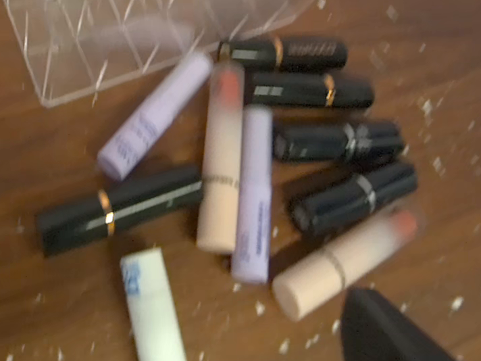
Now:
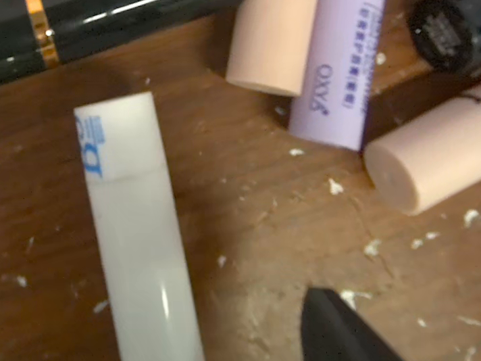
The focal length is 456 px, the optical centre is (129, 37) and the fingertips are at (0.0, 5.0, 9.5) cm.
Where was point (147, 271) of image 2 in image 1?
[164, 351]
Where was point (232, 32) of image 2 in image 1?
[198, 217]
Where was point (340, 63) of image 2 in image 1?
[253, 232]
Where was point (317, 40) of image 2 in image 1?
[240, 220]
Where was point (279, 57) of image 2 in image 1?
[222, 230]
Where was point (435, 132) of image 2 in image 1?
[304, 271]
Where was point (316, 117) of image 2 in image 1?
[244, 263]
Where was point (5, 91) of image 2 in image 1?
[82, 251]
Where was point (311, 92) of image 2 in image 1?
[240, 249]
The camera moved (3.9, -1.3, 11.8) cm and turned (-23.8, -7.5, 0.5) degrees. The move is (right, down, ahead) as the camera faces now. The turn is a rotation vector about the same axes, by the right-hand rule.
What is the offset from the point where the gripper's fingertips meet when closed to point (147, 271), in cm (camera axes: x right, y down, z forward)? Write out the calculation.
Match in image 1: (164, 351)
Lens distortion: small, but non-square pixels can throw off triangulation
Estimated depth ≈ 10.2 cm
Right of the camera ≈ 0.4 cm
Down from the camera ≈ 4.9 cm
From the fingertips = (right, down, depth) - fingertips = (0.4, 4.9, 10.2) - (0.0, 5.0, 9.5) = (0.4, -0.1, 0.7) cm
Between the fingers? maybe
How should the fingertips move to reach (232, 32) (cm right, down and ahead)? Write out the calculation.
Match in image 1: (198, 217)
Lens distortion: small, but non-square pixels can throw off triangulation
Estimated depth ≈ 11.9 cm
Right of the camera = (x - centre x) × depth / focal length = (232 - 129) × 11.9 / 456 = 2.7 cm
Down from the camera = (y - centre y) × depth / focal length = (32 - 37) × 11.9 / 456 = -0.1 cm
From the fingertips = (right, down, depth) - fingertips = (2.7, -0.1, 11.9) - (0.0, 5.0, 9.5) = (2.7, -5.1, 2.4) cm
Between the fingers? no
